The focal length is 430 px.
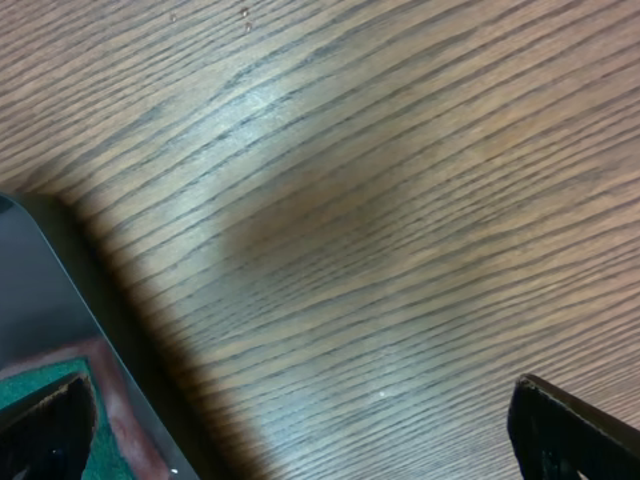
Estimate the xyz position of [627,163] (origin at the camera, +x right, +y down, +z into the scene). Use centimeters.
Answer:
(15.2, -3.8, 21.9)

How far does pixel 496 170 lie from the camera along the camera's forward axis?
21.6cm

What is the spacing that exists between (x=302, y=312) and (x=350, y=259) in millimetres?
38

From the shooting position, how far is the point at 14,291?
0.690 feet

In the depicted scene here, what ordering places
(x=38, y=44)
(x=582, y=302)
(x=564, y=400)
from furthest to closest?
(x=582, y=302) > (x=38, y=44) > (x=564, y=400)

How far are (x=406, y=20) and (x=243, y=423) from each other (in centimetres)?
22.1

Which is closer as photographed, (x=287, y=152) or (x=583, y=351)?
(x=287, y=152)

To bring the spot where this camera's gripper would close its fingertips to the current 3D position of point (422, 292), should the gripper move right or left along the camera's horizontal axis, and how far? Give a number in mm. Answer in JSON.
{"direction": "right", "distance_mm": 57}

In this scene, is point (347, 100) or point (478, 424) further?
point (478, 424)

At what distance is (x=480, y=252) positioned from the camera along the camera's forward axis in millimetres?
225

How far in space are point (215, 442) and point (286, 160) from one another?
0.161 metres

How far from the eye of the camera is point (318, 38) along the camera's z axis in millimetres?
197

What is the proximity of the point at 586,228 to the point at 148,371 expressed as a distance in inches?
9.13

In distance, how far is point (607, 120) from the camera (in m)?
0.214

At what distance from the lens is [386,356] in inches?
9.22

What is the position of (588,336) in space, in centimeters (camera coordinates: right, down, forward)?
(14.5, 5.2, 23.9)

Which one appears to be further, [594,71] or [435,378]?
[435,378]

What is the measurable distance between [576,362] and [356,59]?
199 mm

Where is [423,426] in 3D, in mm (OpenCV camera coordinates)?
(58, 104, 245)

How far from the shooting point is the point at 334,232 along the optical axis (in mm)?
218

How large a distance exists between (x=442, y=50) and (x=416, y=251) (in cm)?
9.6

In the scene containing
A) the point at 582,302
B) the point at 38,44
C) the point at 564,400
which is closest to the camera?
the point at 564,400

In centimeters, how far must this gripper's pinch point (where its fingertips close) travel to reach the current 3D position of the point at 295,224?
12.8

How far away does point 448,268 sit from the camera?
0.740 ft

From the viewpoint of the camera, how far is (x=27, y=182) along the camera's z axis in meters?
0.202

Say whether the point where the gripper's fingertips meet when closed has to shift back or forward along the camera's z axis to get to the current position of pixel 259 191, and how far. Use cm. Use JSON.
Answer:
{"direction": "forward", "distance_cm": 11.6}

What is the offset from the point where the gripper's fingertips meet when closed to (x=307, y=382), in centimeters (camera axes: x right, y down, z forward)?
(-0.2, 4.2, 14.0)
